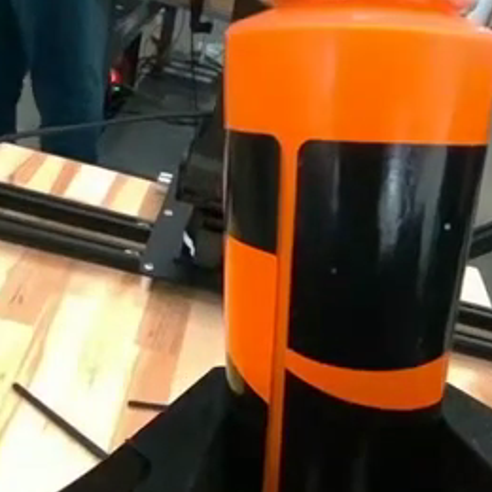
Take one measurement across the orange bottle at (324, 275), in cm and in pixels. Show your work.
True span ~ 3.1 cm
Edges: (226, 275), (460, 275)
Span in the image = 460 - 226 = 234 px
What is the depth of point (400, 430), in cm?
8.0
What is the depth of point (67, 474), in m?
0.441
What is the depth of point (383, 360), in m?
0.077
